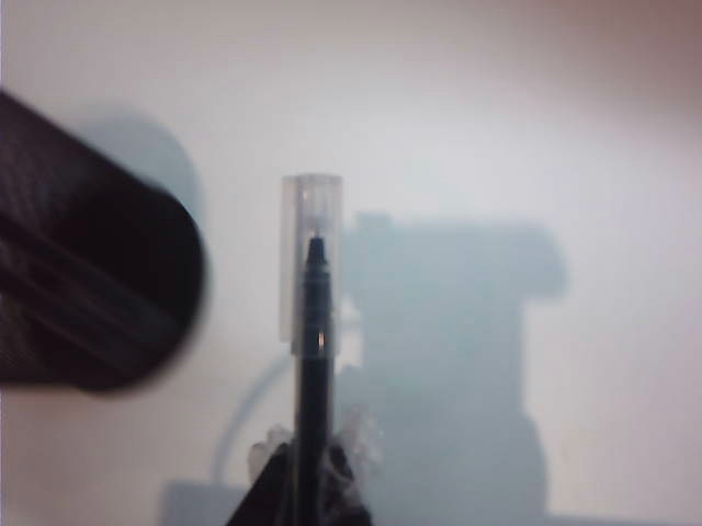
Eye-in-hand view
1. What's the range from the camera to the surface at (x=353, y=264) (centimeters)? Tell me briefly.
The estimated depth of the surface at (x=353, y=264) from the camera is 18.0cm.
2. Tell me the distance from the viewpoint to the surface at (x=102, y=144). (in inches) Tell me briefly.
The surface at (x=102, y=144) sits 8.3in from the camera.
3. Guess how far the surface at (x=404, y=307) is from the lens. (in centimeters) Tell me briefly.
The depth of the surface at (x=404, y=307) is 17.3cm.
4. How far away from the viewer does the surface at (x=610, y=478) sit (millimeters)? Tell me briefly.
The distance between the lens and the surface at (x=610, y=478) is 151mm.
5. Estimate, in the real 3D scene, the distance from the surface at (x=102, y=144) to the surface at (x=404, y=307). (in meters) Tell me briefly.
The surface at (x=102, y=144) and the surface at (x=404, y=307) sit about 0.145m from each other.
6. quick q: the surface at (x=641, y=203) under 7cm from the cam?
no
